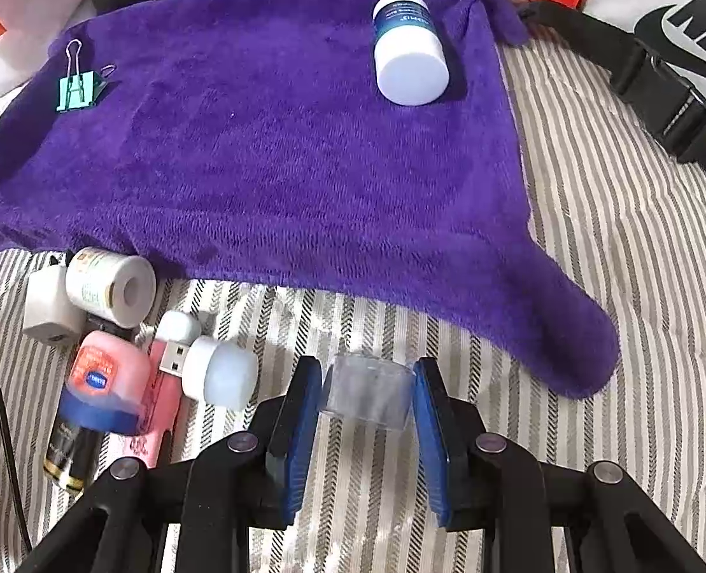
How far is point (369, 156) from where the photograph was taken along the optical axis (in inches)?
6.81

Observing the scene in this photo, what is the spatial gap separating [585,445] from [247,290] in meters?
0.146

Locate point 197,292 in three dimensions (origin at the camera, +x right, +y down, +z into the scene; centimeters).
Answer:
(-6.5, 0.3, 15.5)

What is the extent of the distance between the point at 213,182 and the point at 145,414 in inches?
4.26

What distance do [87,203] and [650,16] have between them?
0.384 metres

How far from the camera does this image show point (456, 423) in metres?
0.088

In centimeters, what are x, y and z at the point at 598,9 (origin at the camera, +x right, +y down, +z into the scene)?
(18.8, -21.1, 19.8)

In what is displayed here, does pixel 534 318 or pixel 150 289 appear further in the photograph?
pixel 150 289

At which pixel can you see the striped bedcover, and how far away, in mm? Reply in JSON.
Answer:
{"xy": [678, 346], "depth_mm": 131}

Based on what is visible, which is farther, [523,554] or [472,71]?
[472,71]

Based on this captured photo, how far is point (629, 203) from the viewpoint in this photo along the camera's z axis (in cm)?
16.3

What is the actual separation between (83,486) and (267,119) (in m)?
0.197

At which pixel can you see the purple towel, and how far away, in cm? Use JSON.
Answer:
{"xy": [264, 142], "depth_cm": 18.1}

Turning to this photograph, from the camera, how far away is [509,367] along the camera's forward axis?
0.442 feet

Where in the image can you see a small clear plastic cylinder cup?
(369, 390)

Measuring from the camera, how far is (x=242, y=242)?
124mm

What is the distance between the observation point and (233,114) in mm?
192

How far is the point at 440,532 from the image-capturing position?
11.3cm

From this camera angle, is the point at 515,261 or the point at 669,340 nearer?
the point at 515,261

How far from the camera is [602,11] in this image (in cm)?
19.7
